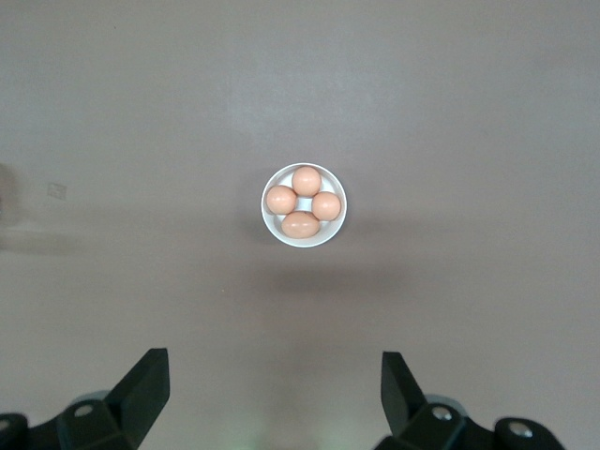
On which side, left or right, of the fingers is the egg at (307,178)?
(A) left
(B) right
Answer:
B
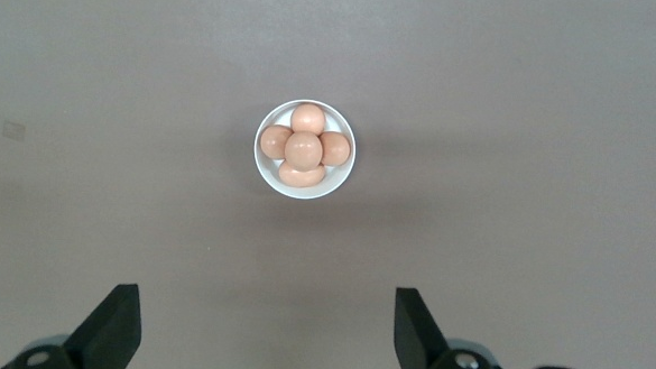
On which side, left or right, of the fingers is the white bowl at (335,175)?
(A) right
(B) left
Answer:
A
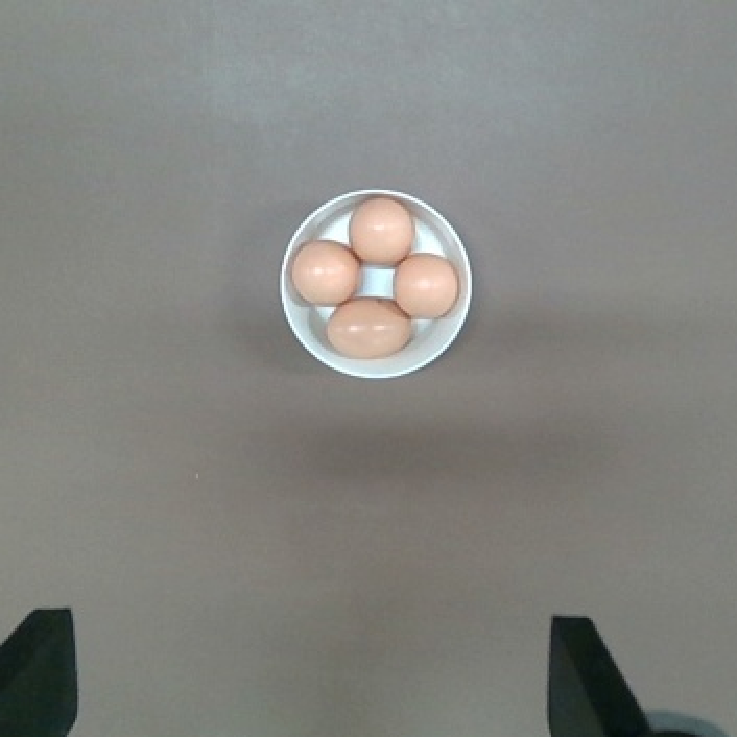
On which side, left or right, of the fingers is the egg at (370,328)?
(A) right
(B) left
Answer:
A
